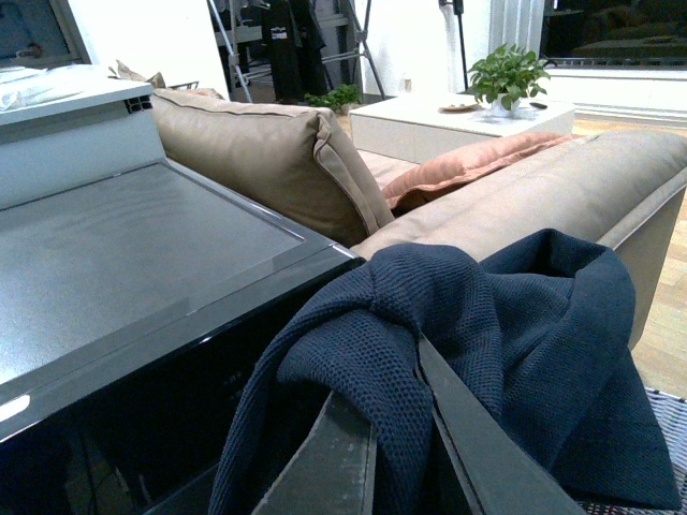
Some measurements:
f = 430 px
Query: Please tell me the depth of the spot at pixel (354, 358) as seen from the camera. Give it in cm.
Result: 7.5cm.
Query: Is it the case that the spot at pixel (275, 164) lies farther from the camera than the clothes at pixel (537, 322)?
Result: Yes.
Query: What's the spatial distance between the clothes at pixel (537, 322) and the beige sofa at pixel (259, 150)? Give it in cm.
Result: 64.6cm.
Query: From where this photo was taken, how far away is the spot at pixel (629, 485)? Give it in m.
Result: 0.111m.
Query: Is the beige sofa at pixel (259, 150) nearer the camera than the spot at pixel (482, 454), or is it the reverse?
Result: The spot at pixel (482, 454).
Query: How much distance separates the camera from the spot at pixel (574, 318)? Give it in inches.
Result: 4.5in.
